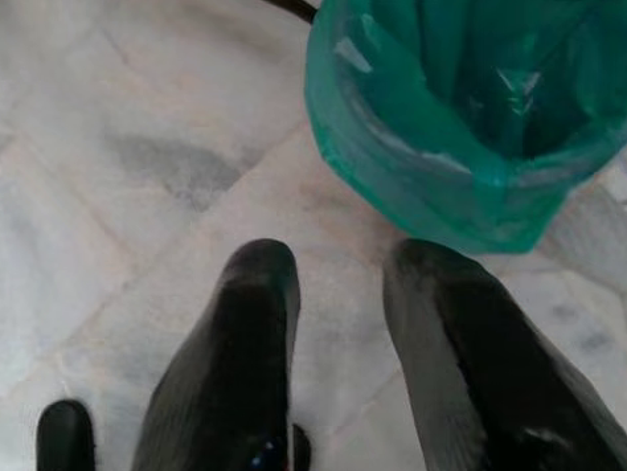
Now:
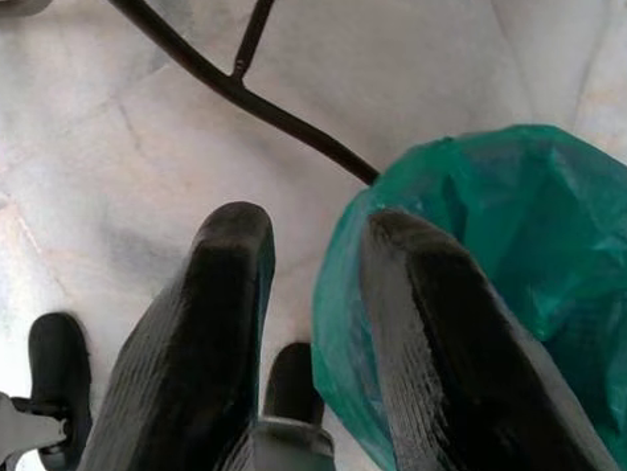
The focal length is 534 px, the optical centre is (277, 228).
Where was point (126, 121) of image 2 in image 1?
[112, 42]
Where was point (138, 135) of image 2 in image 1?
[125, 52]
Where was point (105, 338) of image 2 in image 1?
[125, 233]
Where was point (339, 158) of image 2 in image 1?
[307, 15]
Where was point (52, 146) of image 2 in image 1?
[48, 78]
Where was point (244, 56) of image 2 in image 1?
out of view
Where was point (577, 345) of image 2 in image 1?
[550, 105]
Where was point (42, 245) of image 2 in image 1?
[54, 164]
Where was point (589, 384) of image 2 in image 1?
[565, 123]
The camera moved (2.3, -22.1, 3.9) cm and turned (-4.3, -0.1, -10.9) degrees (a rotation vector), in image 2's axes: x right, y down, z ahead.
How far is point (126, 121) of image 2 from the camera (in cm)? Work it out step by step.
In image 1: (112, 42)
Lens distortion: small
Without the rotation = (112, 42) rotated by (4.3, 0.1, 10.9) degrees = (151, -33)
Disparity in y = -33 - 121 = -154 px
Pixels from centre = -33 - 228 = -261 px
Depth = (focal length * move down - pixels from centre * move ahead) / disparity = (534 * (-22.1) - (-261) * 3.9) / (-154) = (-11801.4 - (-1017.9)) / (-154) = -10783.5 / (-154) = 70.0 cm
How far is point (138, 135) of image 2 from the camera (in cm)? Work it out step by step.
In image 1: (125, 52)
Lens distortion: small
Without the rotation = (125, 52) rotated by (4.3, 0.1, 10.9) degrees = (162, -20)
Disparity in y = -20 - 135 = -155 px
Pixels from centre = -20 - 228 = -248 px
Depth = (focal length * move down - pixels from centre * move ahead) / disparity = (534 * (-22.1) - (-248) * 3.9) / (-155) = (-11801.4 - (-967.2)) / (-155) = -10834.2 / (-155) = 69.9 cm
